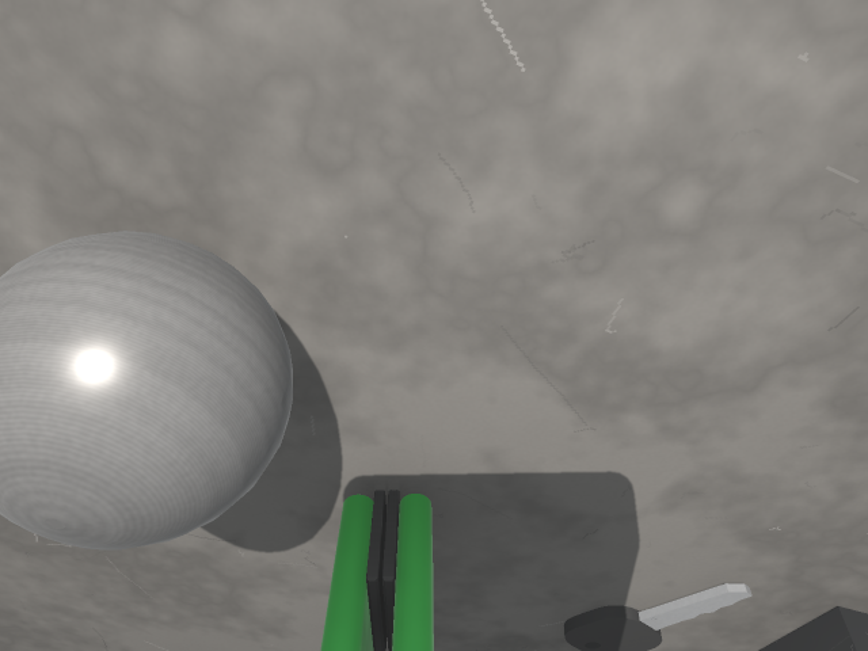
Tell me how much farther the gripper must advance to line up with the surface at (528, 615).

0.8 centimeters

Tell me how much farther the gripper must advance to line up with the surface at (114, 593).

1.8 centimeters

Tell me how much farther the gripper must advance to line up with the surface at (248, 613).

1.6 centimeters

